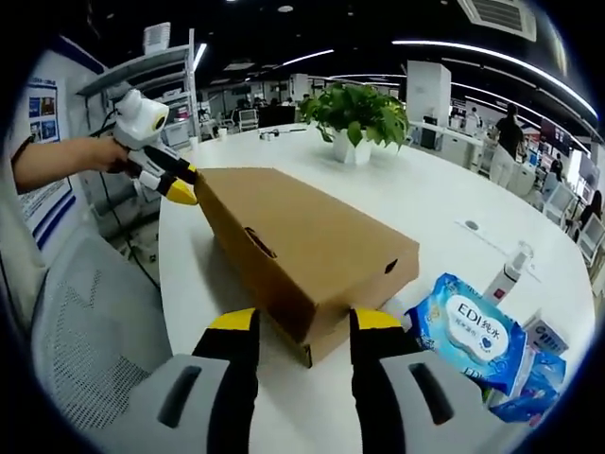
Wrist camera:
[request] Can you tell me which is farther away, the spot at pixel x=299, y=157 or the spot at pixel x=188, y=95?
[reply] the spot at pixel x=188, y=95
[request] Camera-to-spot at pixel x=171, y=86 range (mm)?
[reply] 2548mm
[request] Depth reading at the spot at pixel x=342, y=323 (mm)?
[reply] 115mm
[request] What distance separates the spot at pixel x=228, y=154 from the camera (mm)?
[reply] 878mm
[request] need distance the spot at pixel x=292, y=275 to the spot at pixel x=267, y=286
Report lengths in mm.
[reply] 25mm
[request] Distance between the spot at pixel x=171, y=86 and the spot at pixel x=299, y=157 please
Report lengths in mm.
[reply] 3956mm
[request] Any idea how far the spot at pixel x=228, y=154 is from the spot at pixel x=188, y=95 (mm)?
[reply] 1362mm
